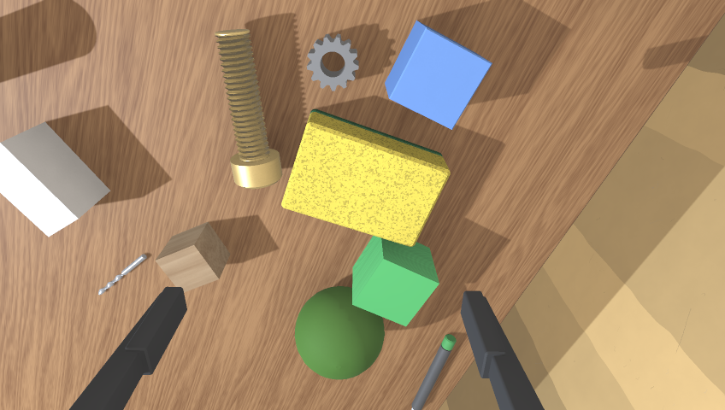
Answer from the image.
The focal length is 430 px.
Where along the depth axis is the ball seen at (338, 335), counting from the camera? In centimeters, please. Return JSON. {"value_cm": 29.1}
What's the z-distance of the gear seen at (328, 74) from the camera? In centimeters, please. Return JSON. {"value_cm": 25.6}
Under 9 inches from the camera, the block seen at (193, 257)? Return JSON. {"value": false}
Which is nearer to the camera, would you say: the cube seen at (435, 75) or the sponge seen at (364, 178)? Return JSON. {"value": "cube"}
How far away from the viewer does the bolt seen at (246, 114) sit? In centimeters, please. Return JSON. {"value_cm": 25.6}
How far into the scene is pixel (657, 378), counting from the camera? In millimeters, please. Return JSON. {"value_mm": 590}
